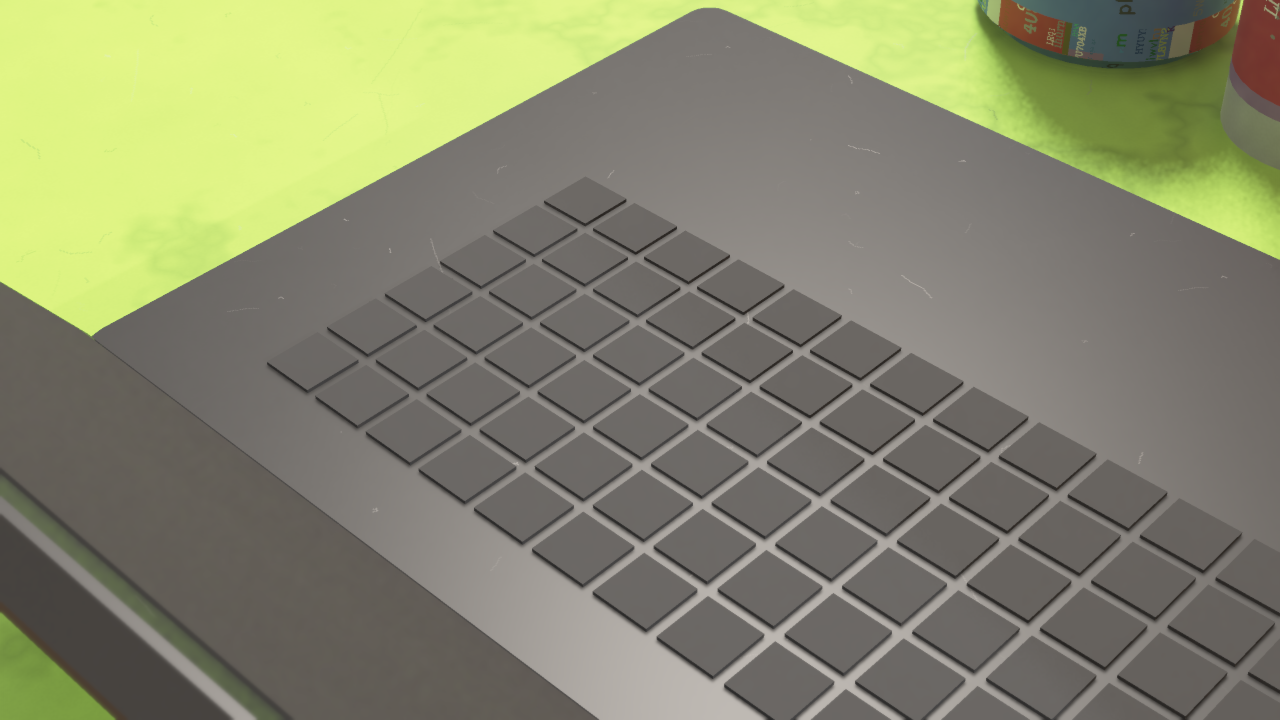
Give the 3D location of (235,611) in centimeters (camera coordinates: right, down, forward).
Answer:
(-4.4, 2.7, 20.9)

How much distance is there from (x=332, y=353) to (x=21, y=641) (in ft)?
0.338

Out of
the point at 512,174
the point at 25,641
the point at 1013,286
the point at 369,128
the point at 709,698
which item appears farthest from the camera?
the point at 369,128

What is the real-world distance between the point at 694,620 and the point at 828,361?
9.3 centimetres

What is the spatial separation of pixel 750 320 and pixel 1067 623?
12.2 centimetres

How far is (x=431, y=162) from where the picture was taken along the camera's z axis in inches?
21.57

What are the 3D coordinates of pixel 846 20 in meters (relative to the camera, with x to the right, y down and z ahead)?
(0.067, -0.111, 0.631)

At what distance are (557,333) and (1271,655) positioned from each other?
18.7cm

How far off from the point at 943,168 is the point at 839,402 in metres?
0.107

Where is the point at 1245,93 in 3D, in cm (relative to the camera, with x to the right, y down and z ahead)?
(17.5, -7.7, 56.0)

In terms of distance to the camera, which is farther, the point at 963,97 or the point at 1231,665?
the point at 963,97

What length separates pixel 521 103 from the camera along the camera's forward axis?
571mm

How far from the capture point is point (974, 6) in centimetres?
63.6

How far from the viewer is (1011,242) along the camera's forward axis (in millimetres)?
514

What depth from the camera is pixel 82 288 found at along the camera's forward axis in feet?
1.720

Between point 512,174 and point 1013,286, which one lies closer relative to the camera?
point 1013,286

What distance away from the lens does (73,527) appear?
19.2cm

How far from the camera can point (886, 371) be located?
472 millimetres

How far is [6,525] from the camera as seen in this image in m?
0.182

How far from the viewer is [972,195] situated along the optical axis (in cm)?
53.2

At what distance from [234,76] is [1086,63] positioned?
0.267 metres

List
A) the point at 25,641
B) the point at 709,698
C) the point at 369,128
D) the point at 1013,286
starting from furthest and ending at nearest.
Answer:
the point at 369,128 > the point at 1013,286 > the point at 25,641 > the point at 709,698
